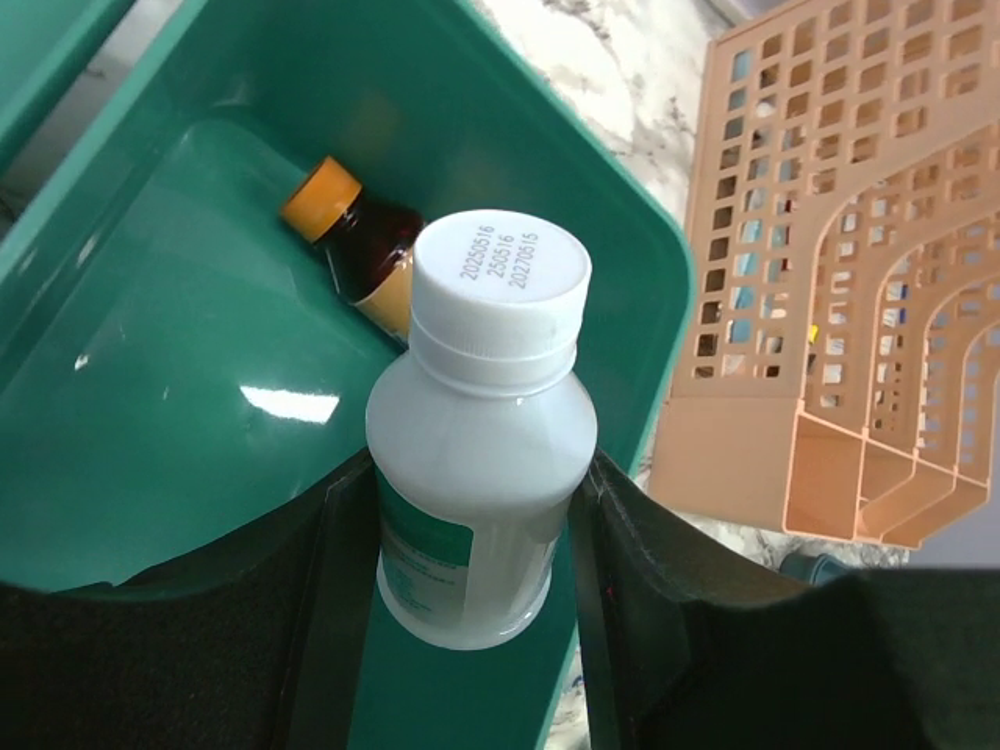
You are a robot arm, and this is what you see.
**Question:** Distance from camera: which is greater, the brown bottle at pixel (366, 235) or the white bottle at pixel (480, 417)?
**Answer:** the brown bottle

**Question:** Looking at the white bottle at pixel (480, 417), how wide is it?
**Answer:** 4.3 centimetres

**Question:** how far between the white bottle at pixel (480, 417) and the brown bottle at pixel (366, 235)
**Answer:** 14.1 centimetres

